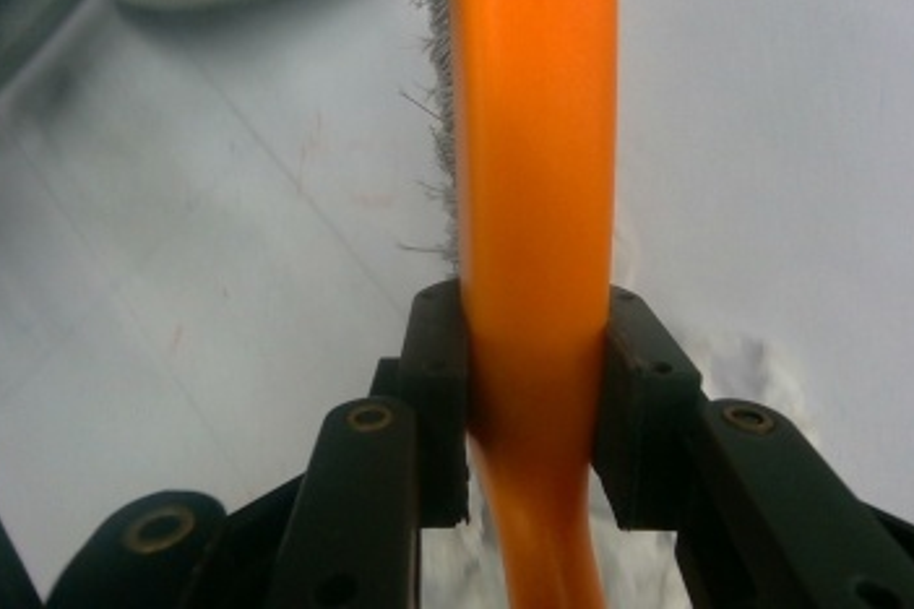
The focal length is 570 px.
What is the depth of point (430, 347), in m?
0.083
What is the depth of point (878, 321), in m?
0.174
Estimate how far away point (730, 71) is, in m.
0.193
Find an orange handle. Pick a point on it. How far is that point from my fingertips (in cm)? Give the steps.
Where the fingertips would meet: at (517, 329), depth: about 11.2 cm
Orange handle: at (532, 29), depth: about 7.5 cm
Forward = object depth - fingertip depth = 7.5 - 11.2 = -3.7 cm
Right of the fingertips: about -0.1 cm
Down from the fingertips: about -4.2 cm
Straight-line distance = sqrt(forward^2 + right^2 + down^2) = sqrt((-3.7)^2 + (-0.1)^2 + (-4.2)^2) = 5.6 cm
